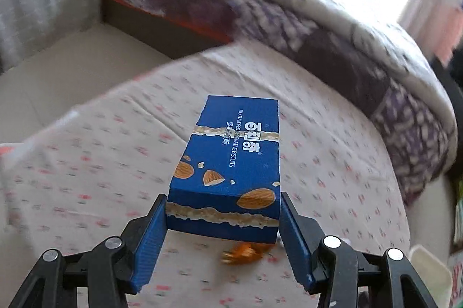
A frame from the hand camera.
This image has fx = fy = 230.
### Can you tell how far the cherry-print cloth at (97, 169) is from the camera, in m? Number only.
0.288

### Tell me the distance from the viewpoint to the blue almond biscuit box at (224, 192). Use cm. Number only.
10.5

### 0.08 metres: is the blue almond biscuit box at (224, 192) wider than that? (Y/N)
N

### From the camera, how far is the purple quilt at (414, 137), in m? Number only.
0.438

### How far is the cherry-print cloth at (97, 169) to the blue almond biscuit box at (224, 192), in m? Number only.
0.257

